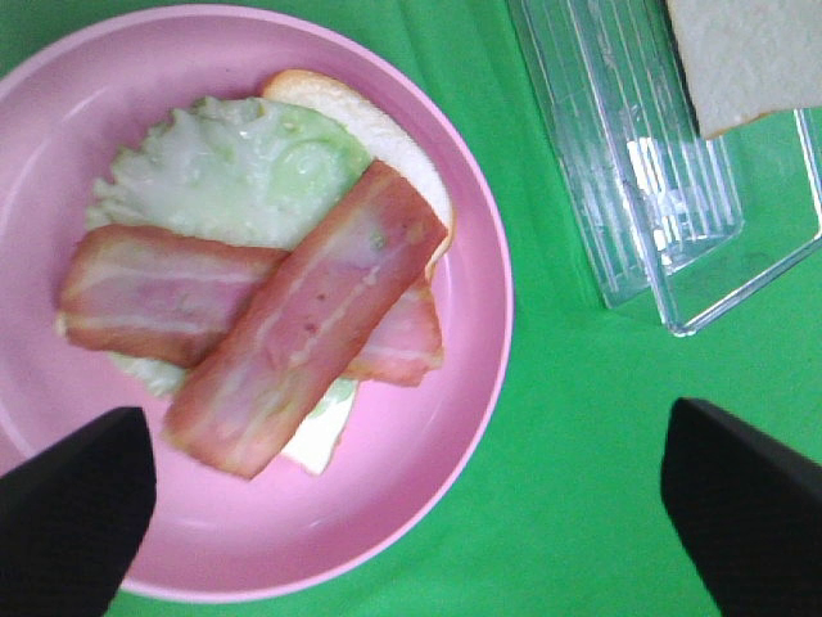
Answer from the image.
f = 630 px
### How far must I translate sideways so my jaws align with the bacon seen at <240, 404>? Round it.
6cm left or so.

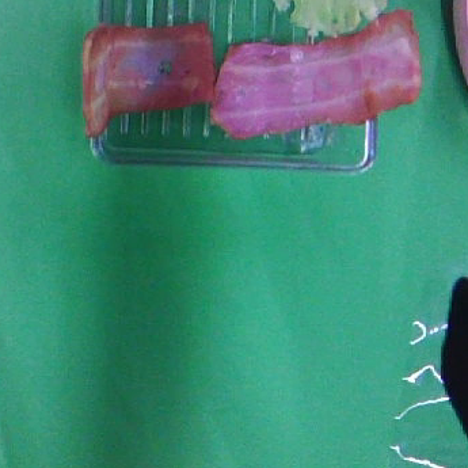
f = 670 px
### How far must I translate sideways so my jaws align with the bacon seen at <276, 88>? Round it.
6cm right or so.

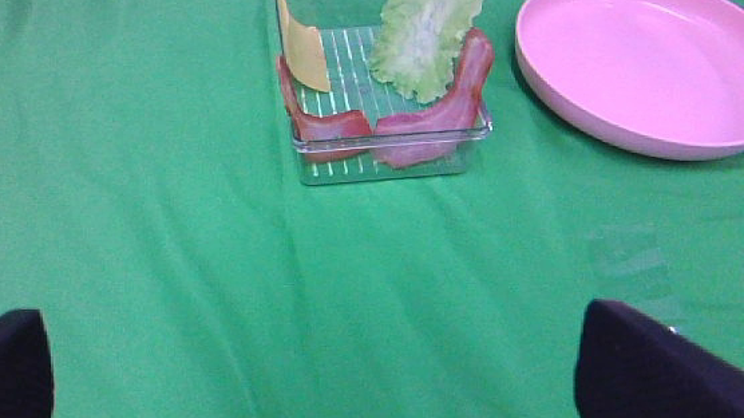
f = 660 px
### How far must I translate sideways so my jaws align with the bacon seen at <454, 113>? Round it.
11cm right or so.

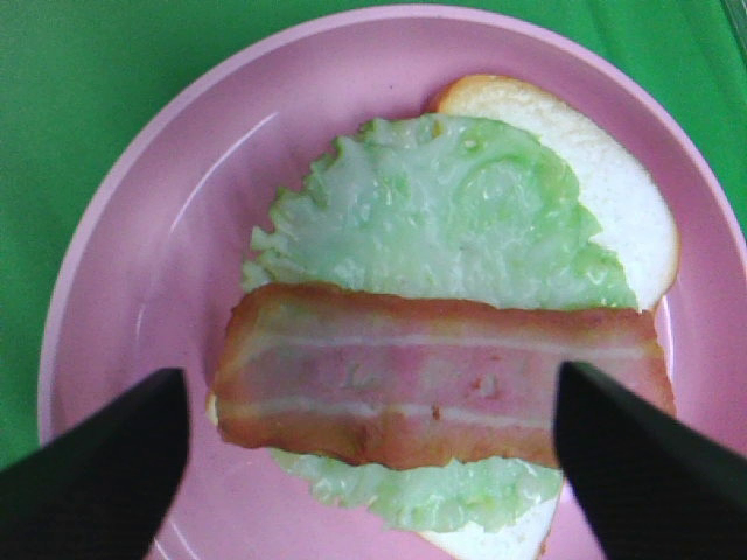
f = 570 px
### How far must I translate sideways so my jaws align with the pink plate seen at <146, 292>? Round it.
6cm left or so.

